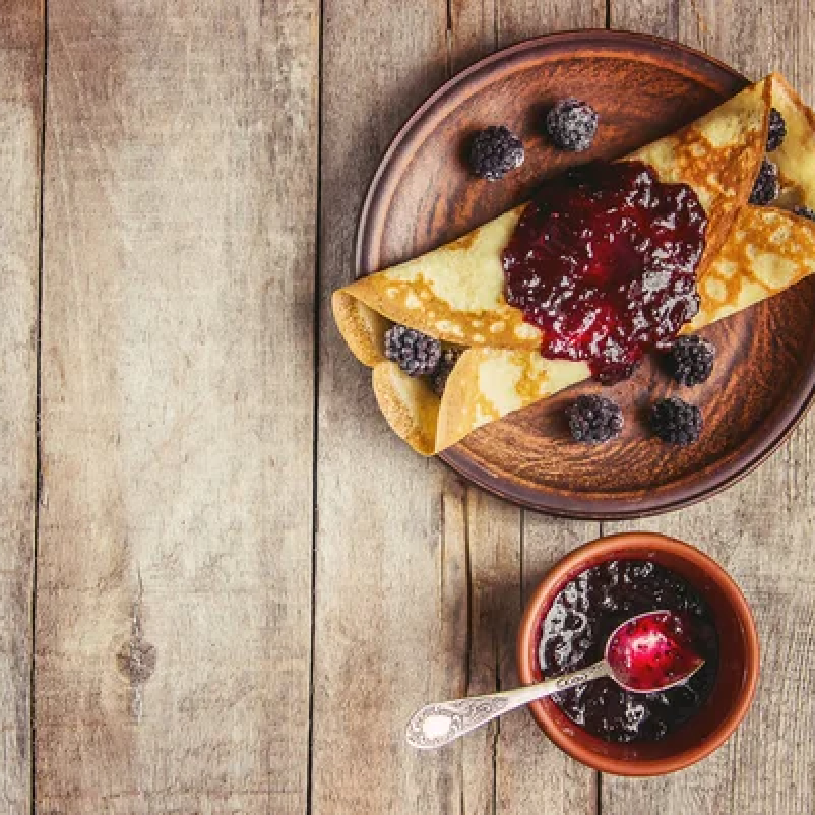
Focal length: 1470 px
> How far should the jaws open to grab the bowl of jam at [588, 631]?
About 10.7 cm across.
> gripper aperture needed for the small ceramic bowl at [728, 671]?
Probably around 10.6 cm.
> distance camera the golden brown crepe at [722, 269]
Around 65.7 cm.
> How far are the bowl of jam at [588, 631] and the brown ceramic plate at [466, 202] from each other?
I'd say 20.2 cm.
